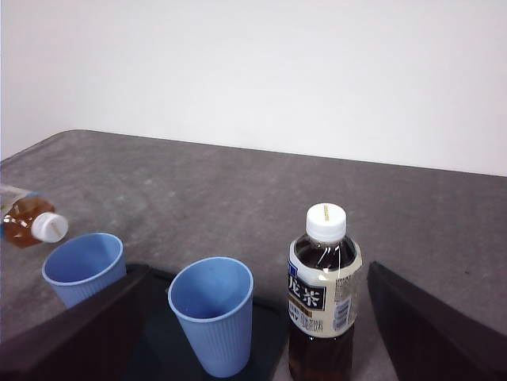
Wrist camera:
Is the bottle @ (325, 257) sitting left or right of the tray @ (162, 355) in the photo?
Right
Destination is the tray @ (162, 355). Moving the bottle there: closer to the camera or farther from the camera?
Farther
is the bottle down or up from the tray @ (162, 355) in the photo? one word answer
Up
